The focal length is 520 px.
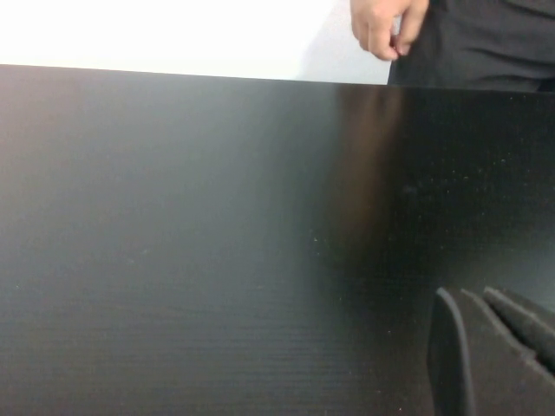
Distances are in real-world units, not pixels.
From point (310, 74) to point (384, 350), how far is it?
67.0 cm

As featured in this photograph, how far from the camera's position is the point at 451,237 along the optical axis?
398 millimetres

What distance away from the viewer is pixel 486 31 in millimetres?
614

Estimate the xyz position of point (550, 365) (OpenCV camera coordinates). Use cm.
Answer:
(3.8, 2.0, 7.3)

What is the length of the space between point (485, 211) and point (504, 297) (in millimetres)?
337

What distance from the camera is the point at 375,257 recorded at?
386 mm

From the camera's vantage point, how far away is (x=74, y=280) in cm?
38.1

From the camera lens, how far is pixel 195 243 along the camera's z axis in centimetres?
40.6

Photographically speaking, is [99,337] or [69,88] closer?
[99,337]

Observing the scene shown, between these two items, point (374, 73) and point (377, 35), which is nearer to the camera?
point (377, 35)

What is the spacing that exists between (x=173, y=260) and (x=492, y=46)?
46.3 cm

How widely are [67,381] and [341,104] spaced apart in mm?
367

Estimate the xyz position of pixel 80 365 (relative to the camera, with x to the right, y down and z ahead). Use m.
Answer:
(-0.121, 0.091, 0.330)

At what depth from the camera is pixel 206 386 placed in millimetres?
318

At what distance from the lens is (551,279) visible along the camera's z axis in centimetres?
36.5

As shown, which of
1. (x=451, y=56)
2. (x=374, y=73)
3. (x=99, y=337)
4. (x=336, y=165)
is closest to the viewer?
(x=99, y=337)

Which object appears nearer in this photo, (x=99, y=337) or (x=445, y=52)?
(x=99, y=337)

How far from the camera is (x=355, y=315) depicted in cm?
34.8

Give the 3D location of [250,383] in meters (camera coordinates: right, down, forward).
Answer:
(-0.015, 0.099, 0.317)

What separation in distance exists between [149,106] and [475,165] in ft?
1.10

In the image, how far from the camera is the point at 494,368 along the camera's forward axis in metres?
0.07

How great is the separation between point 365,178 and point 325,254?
0.10 m

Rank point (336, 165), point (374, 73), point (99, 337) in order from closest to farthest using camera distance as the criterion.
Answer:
point (99, 337) < point (336, 165) < point (374, 73)
